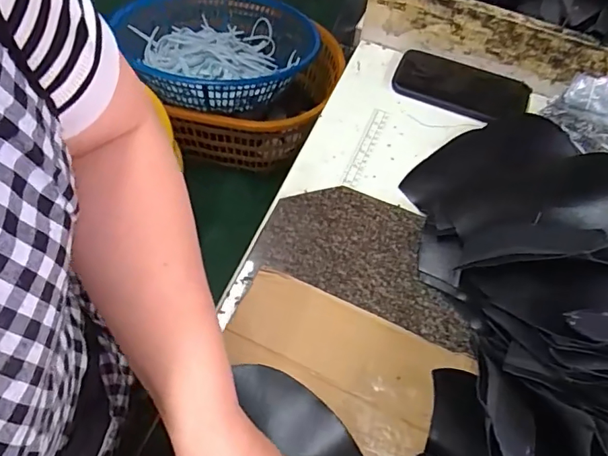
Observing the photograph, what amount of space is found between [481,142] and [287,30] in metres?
1.03

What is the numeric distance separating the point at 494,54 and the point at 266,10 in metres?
0.98

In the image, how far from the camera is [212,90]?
1128 millimetres

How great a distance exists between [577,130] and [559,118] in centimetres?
2.9

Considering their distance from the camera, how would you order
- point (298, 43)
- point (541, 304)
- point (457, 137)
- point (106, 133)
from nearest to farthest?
point (106, 133) < point (541, 304) < point (457, 137) < point (298, 43)

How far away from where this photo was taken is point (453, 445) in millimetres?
352

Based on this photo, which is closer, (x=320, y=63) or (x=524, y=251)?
(x=524, y=251)

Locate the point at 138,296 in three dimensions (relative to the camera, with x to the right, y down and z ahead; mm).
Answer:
(-93, 38, 272)

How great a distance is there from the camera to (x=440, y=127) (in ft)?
2.01

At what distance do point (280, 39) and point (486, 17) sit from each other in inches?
38.12

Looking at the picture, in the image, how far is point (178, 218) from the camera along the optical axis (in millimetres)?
304

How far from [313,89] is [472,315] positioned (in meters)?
1.21

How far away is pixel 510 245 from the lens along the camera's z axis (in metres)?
0.42

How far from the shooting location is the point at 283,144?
135.7cm

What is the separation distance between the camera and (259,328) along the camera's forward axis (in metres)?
0.44

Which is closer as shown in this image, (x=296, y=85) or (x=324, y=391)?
(x=324, y=391)

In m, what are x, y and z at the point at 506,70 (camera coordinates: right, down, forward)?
(0.272, -0.212, 0.656)

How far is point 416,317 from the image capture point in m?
0.46

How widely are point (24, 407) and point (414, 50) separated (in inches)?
25.15

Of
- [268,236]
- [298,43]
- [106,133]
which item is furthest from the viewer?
[298,43]

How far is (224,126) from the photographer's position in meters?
1.24

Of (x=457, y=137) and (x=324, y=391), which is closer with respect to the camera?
(x=324, y=391)

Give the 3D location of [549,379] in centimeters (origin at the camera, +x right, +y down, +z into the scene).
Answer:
(17.5, 10.8, 34.8)
